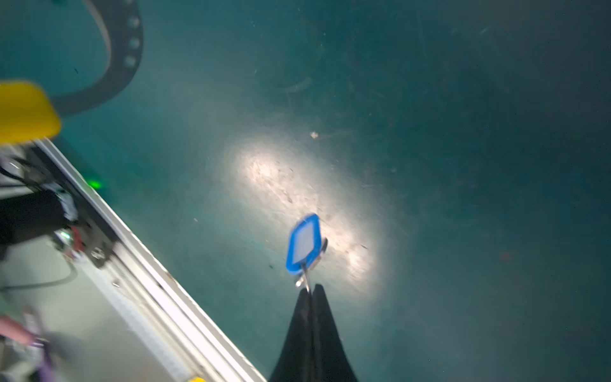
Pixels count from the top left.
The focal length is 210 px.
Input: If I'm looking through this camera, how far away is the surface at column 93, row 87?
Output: 26.1 cm
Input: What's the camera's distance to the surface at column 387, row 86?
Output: 16.0 cm
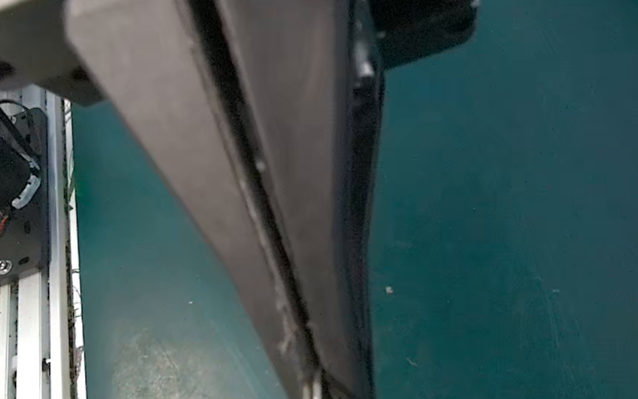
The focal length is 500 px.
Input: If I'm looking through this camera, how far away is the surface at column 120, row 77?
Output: 7.8 cm
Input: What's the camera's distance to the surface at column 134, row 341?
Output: 42.5 cm
